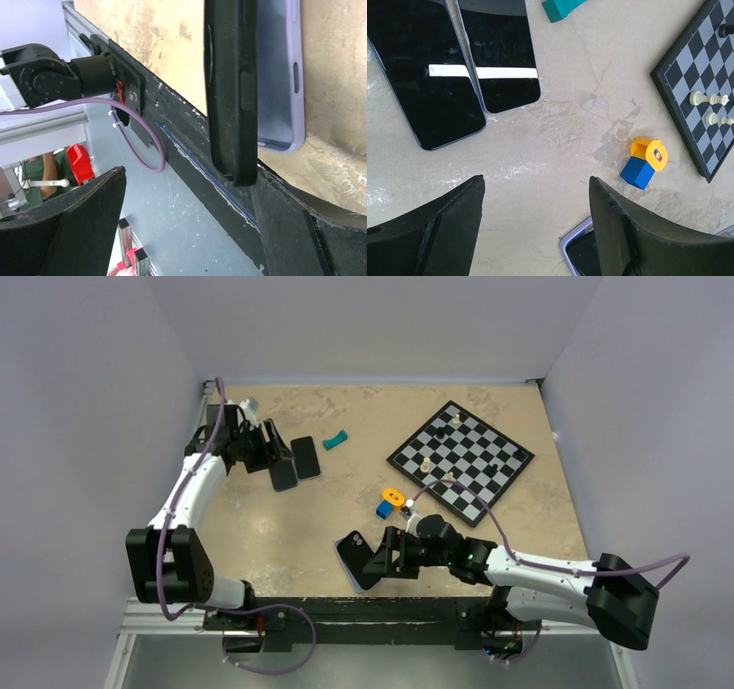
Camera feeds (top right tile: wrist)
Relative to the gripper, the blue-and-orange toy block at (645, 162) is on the right.
